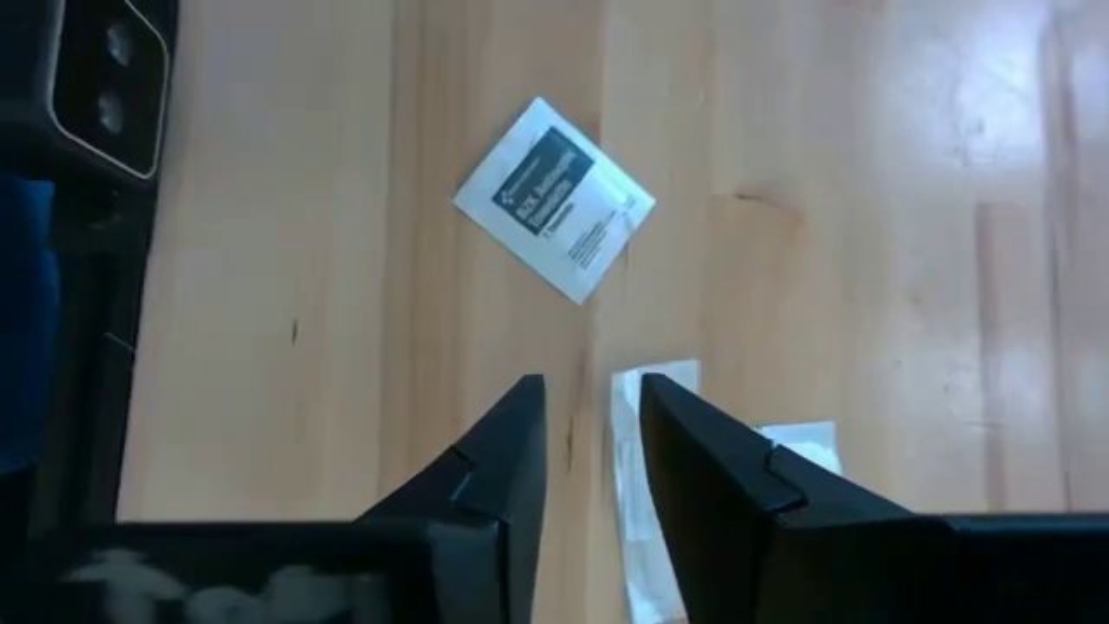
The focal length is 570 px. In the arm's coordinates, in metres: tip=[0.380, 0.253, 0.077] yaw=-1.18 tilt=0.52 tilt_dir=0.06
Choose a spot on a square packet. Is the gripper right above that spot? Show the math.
Square packet: at (555, 198)
Where the gripper would land: (537, 394)
Gap right in the picture ≈ 0.005 m
Gap up in the picture ≈ 0.067 m
Picture right, in the arm's axes = (cos(yaw), sin(yaw)) = (cos(-1.18), sin(-1.18)) = (0.381, -0.925)
Picture up, in the arm's axes = (-sin(yaw), cos(yaw)) = (0.925, 0.381)
Move = gap right × picture right + gap up × picture up = 0.005 × (0.381, -0.925) + 0.067 × (0.925, 0.381) = (0.064, 0.021) m
Target = tip + move = (0.380, 0.253) + (0.064, 0.021) = (0.444, 0.274) m
Distance to move = √(0.064² + 0.021²) = 0.067 m
Lined up (within 0.02 m)? 0.067 ≥ 0.02, so no
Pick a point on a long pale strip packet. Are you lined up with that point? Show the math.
Long pale strip packet: at (636, 494)
Where the gripper would land: (537, 394)
Gap right in the picture ≈ 0.035 m
Gap up in the picture ≈ -0.035 m
Picture right, in the arm's axes = (cos(yaw), sin(yaw)) = (cos(-1.18), sin(-1.18)) = (0.381, -0.925)
Picture up, in the arm's axes = (-sin(yaw), cos(yaw)) = (0.925, 0.381)
Move = gap right × picture right + gap up × picture up = 0.035 × (0.381, -0.925) + (-0.035) × (0.925, 0.381) = (-0.019, -0.046) m
Target = tip + move = (0.380, 0.253) + (-0.019, -0.046) = (0.361, 0.207) m
Distance to move = √((-0.019)² + (-0.046)²) = 0.050 m
Lined up (within 0.02 m)? 0.050 ≥ 0.02, so no
